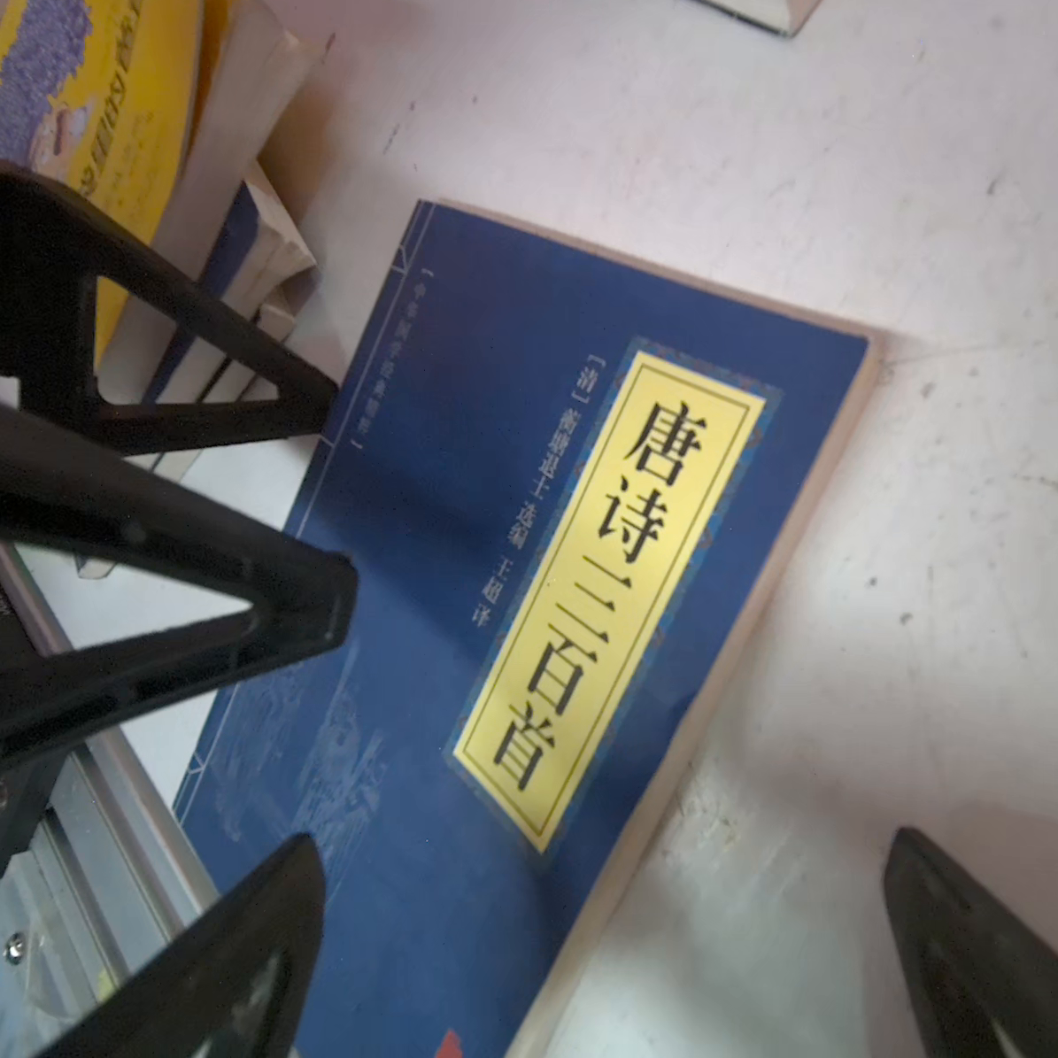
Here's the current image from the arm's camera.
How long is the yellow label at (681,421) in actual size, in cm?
It's 10.1 centimetres long.
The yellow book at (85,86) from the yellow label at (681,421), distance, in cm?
Approximately 25.0 centimetres.
